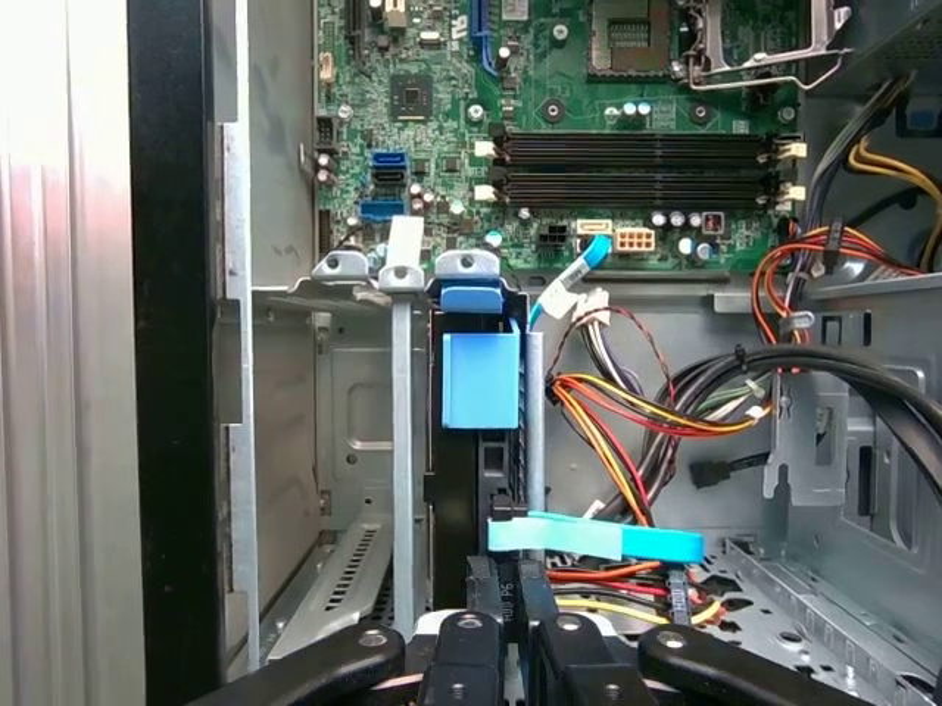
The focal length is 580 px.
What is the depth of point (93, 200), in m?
0.313
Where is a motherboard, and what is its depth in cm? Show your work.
Position in the image: (537, 125)
Opposite edges: (317, 136), (794, 136)
Size in the image = 794 - 317 = 477 px
Real size ≈ 23.4 cm
Depth = focal length × real size / size in the image = 580 × 23.4 / 477 = 28.5 cm
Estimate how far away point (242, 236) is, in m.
0.147
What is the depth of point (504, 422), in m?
0.158
